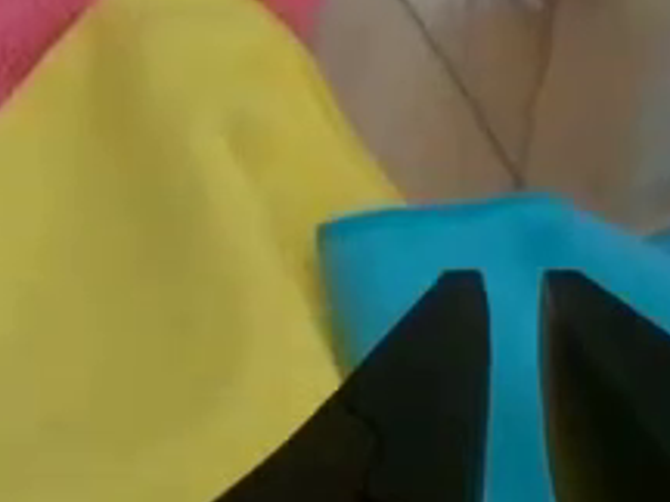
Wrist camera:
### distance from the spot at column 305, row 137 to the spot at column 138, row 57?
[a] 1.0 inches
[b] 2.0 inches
b

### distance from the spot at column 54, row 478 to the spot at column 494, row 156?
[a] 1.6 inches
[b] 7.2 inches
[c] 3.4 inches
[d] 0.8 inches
b

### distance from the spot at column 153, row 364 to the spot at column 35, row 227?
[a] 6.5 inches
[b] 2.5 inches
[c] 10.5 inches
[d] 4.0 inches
b

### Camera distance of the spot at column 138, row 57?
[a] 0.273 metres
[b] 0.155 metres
a

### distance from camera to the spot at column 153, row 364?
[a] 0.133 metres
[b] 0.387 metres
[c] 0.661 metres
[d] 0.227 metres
d

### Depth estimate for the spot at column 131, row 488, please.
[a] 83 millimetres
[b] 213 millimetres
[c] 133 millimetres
b

